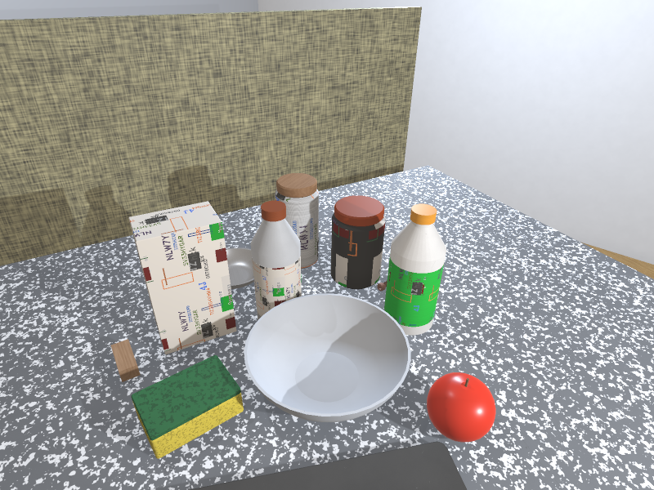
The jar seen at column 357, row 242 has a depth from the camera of 61.6 centimeters.
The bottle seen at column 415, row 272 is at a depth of 53.2 centimeters.
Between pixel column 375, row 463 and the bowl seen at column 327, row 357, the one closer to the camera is pixel column 375, row 463.
